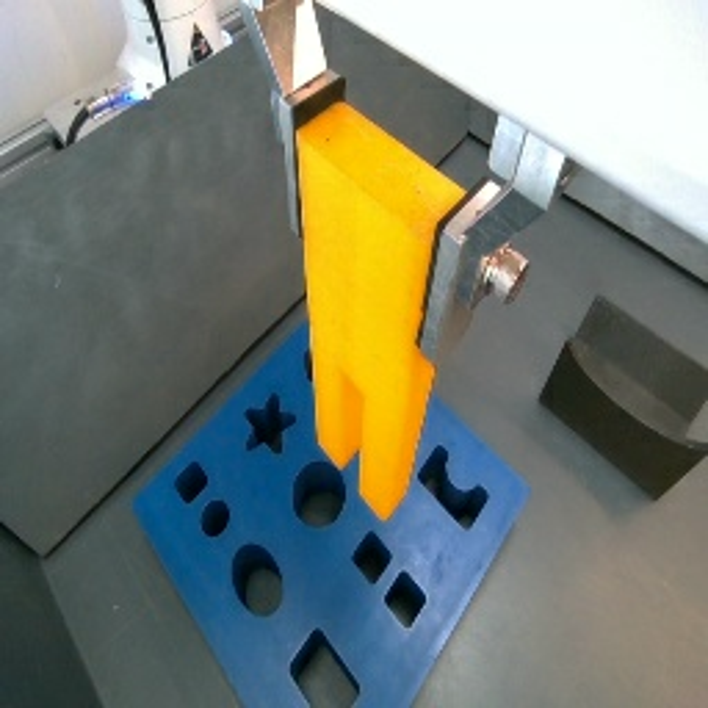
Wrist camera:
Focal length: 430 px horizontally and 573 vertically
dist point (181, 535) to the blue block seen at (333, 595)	123 mm.
